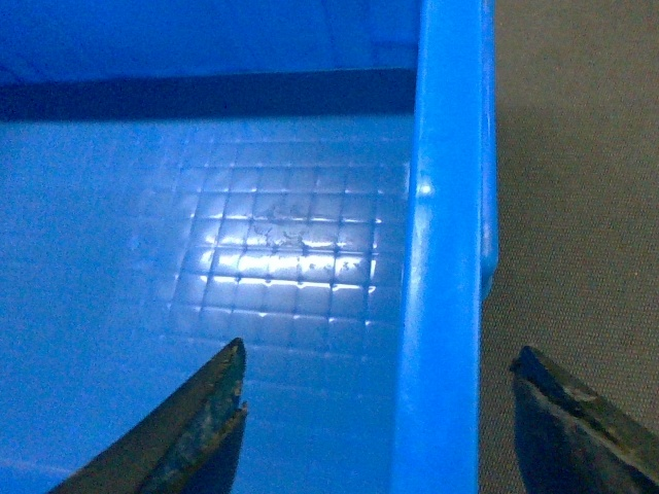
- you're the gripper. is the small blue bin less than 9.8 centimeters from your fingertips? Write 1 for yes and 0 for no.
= 0
